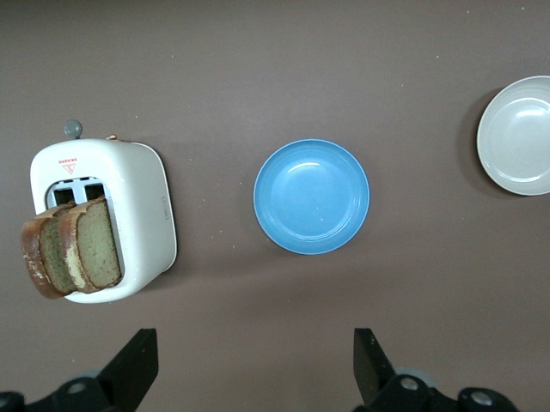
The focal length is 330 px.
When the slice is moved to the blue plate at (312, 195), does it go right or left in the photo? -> right
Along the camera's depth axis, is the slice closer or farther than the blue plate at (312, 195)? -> closer
